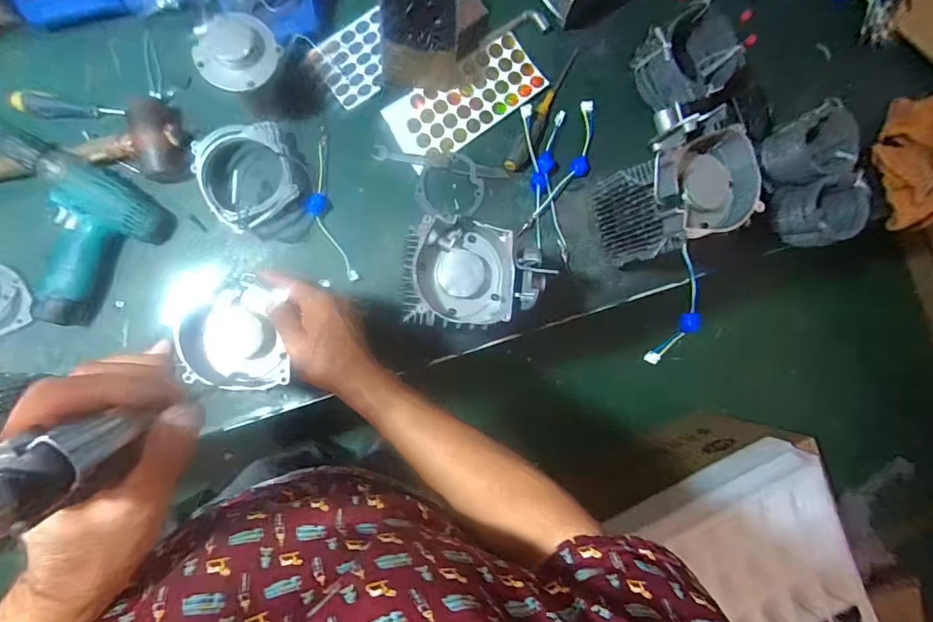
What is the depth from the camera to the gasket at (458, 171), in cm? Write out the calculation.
Opposite edges: (415, 185), (485, 185)
True span parallel to the image plane ≈ 10.4 cm
Span in the image = 485 - 415 = 70 px
Focal length ≈ 450 px
Depth = focal length × true span / span in the image = 450 × 10.4 / 70 = 66.9 cm
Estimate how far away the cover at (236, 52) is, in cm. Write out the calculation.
Opposite edges: (190, 52), (282, 52)
True span parallel to the image plane ≈ 10.8 cm
Span in the image = 282 - 190 = 92 px
Depth = focal length × true span / span in the image = 450 × 10.8 / 92 = 52.8 cm
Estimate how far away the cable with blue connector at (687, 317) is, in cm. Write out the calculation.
Opposite edges: (687, 242), (646, 363)
True span parallel to the image plane ≈ 16.3 cm
Span in the image = √((687 - 646)² + (363 - 242)²) = 128 px
Depth = focal length × true span / span in the image = 450 × 16.3 / 128 = 57.3 cm
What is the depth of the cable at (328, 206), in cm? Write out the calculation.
Opposite edges: (319, 124), (355, 282)
True span parallel to the image plane ≈ 23.2 cm
Span in the image = √((355 - 319)² + (282 - 124)²) = 162 px
Depth = focal length × true span / span in the image = 450 × 23.2 / 162 = 64.4 cm
